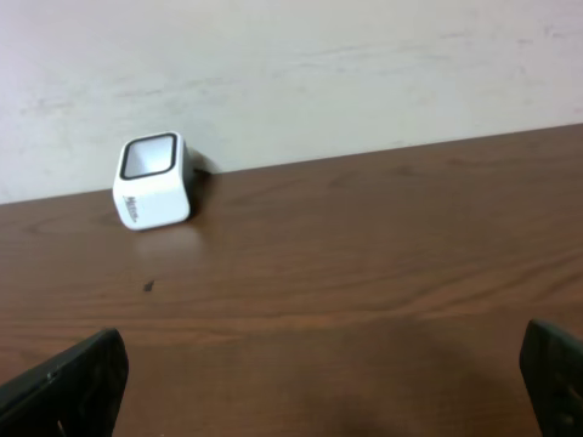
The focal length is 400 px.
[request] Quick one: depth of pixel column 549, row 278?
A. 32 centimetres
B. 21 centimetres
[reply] A
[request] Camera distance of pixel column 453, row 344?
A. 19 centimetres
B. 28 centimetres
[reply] B
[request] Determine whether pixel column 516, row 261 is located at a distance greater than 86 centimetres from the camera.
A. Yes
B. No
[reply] B
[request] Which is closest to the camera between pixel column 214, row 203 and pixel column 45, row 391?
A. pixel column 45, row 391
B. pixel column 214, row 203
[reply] A
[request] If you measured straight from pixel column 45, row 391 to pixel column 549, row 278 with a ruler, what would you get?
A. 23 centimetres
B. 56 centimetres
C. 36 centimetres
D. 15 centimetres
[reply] C
